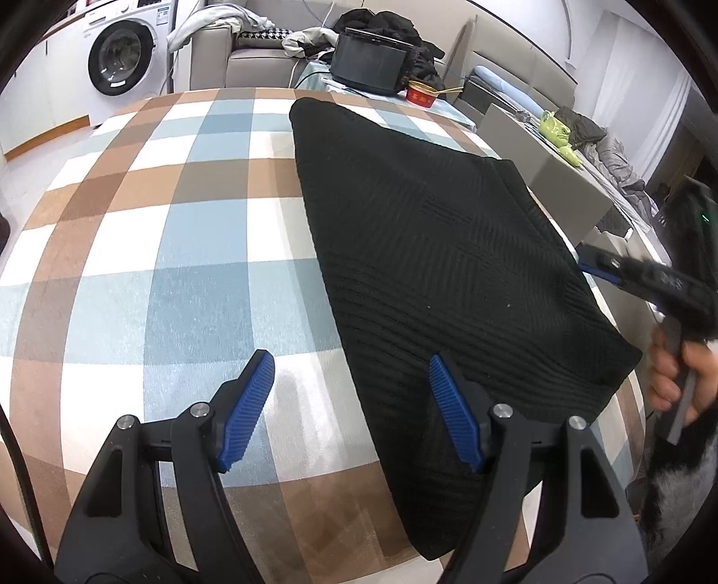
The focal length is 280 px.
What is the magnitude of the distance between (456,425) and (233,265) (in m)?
0.16

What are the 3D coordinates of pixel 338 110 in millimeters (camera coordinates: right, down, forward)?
(-17, -218, 296)

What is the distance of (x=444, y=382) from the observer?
0.10 m

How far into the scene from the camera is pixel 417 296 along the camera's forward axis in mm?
170

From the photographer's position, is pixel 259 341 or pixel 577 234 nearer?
pixel 259 341

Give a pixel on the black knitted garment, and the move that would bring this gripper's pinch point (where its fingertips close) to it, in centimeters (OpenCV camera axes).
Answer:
(439,251), offset (6.6, -6.1, 7.0)

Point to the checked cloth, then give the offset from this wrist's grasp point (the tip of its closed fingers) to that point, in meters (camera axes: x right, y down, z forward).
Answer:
[179, 251], offset (-0.125, -0.060, 0.042)

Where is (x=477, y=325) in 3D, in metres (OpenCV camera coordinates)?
(0.083, 0.026, 0.169)

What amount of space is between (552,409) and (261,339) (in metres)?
0.20

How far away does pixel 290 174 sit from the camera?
0.24m

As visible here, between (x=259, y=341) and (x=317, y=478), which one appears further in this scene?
(x=259, y=341)

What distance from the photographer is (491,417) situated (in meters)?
0.07

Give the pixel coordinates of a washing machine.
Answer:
(120,59)

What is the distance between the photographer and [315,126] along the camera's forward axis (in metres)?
0.26

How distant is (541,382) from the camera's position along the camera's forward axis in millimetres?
157

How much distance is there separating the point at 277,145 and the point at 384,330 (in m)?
0.24

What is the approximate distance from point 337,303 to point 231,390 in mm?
87

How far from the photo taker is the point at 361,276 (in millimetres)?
169

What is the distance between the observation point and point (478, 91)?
1.72m

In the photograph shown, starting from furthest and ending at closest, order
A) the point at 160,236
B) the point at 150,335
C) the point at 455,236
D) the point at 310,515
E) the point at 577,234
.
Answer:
the point at 577,234
the point at 455,236
the point at 160,236
the point at 150,335
the point at 310,515
